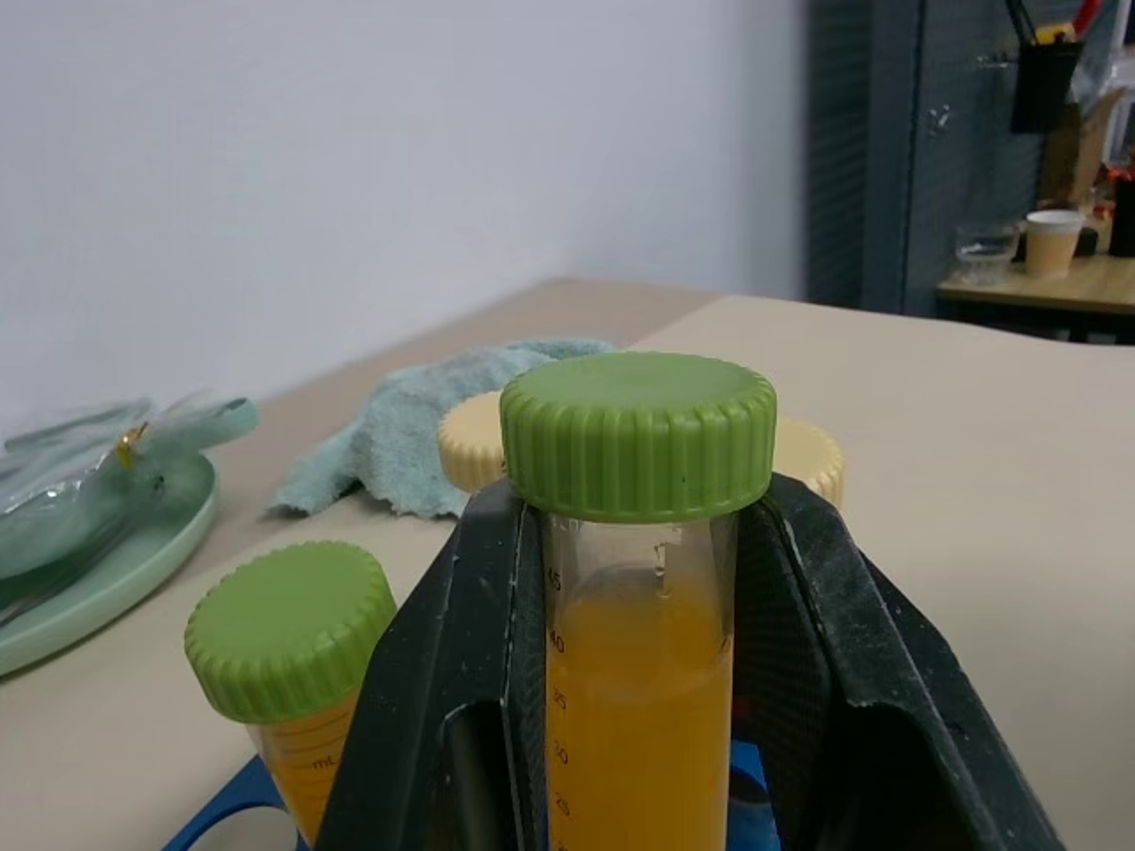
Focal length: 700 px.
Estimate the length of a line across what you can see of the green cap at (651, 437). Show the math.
Physical span ≈ 3.0 cm
Edges: (504, 437), (774, 437)
Span in pixels = 774 − 504 = 270 px
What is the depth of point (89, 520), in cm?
32.5
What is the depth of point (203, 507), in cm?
35.0
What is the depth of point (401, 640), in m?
0.064
